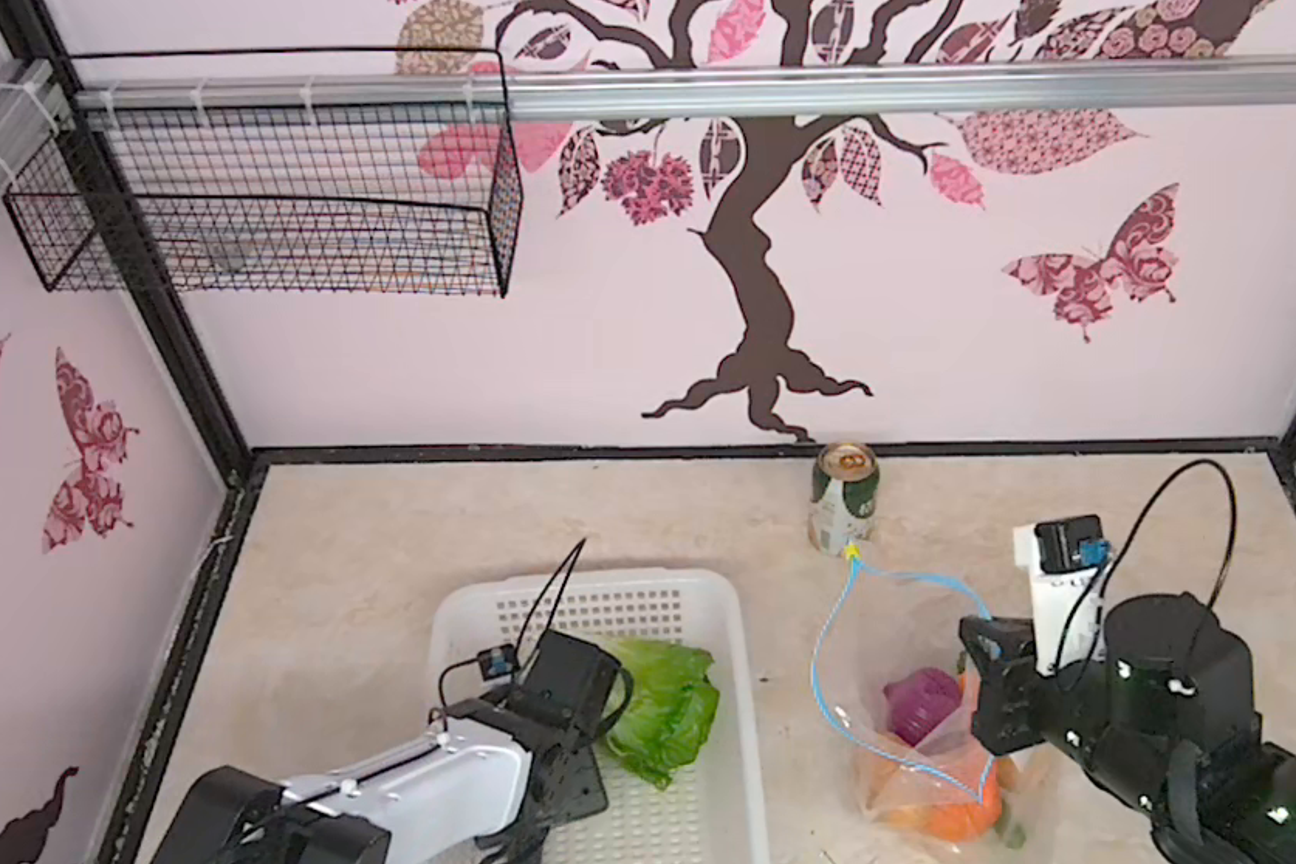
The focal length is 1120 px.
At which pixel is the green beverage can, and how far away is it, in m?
(853, 463), 1.075 m
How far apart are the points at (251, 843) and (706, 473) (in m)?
0.77
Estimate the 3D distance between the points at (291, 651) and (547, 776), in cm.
49.1
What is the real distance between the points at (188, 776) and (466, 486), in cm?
40.3
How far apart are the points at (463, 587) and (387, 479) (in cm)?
30.4
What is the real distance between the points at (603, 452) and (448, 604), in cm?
33.0
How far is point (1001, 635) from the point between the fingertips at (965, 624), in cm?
6.5
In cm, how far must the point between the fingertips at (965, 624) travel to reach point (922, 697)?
16.3
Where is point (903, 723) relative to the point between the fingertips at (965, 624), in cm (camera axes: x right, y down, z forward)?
-1.9, 9.1, 15.0
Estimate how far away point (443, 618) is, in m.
0.98
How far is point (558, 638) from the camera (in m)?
0.79
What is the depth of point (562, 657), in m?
0.79
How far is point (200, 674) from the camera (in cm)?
106.6
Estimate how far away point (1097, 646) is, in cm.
69.0
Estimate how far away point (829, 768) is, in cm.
98.9
